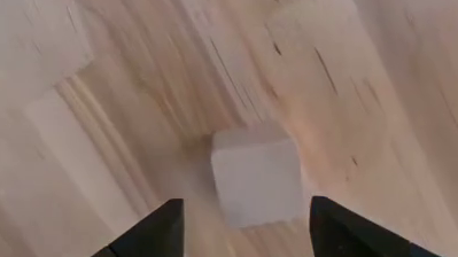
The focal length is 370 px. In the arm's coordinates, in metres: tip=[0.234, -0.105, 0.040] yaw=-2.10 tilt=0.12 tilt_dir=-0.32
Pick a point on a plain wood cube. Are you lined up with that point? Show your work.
Plain wood cube: pixel (256, 174)
Spot straight below the gripper: (248, 191)
Gap right in the picture ≈ 0.002 m
Gap up in the picture ≈ 0.006 m
Picture right, in the arm's axes = (cos(yaw), sin(yaw)) = (cos(-2.10), sin(-2.10)) = (-0.505, -0.863)
Picture up, in the arm's axes = (-sin(yaw), cos(yaw)) = (0.863, -0.505)
Move = gap right × picture right + gap up × picture up = 0.002 × (-0.505, -0.863) + 0.006 × (0.863, -0.505) = (0.004, -0.005) m
New position = tip + move = (0.234, -0.105) + (0.004, -0.005) = (0.238, -0.110) m
Length of the move = √(0.004² + (-0.005)²) = 0.006 m
Lined up (within 0.02 m)? 0.006 < 0.02, so yes
